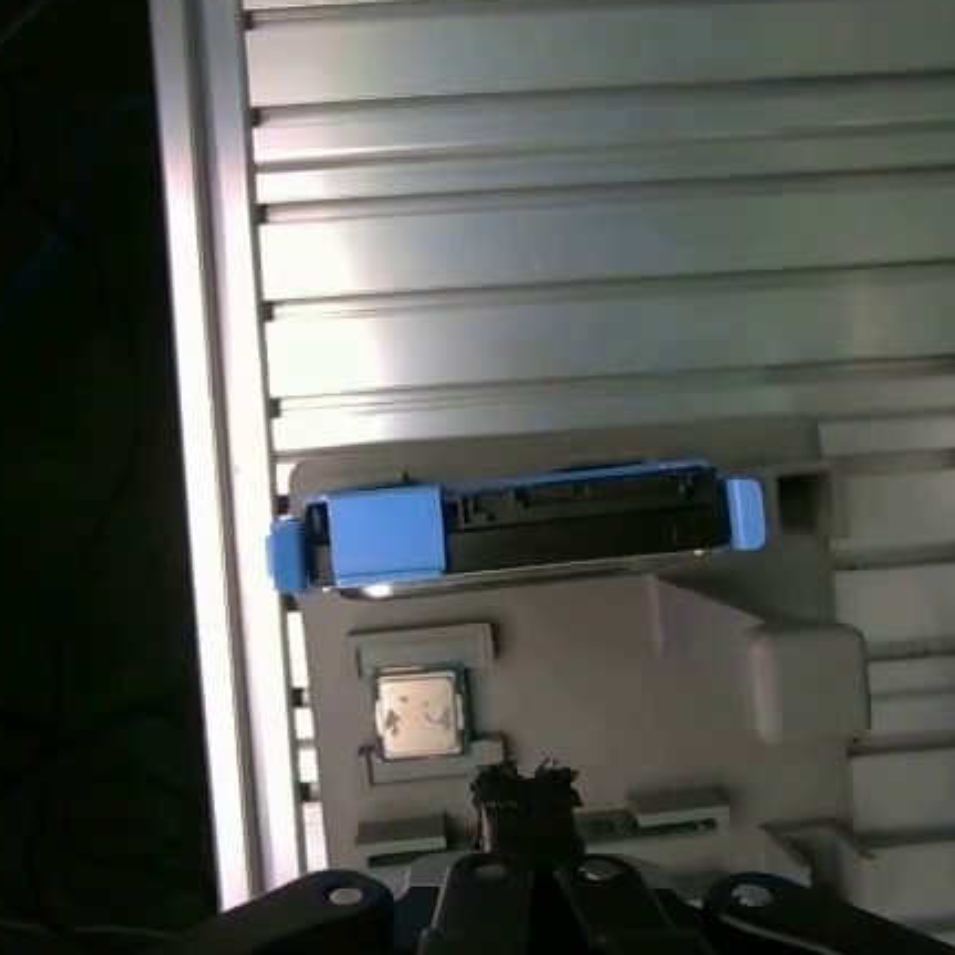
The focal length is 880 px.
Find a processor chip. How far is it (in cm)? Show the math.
Pixel: (423, 723)
Edge pixels: (376, 714), (465, 714)
Size in the image = 465 - 376 = 89 px
Real size ≈ 3.4 cm
Distance from the camera = focal length * real size / size in the image = 880 * 3.4 / 89 = 33.6 cm
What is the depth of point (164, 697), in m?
1.16
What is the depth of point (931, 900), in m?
0.36
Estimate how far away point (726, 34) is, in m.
0.36
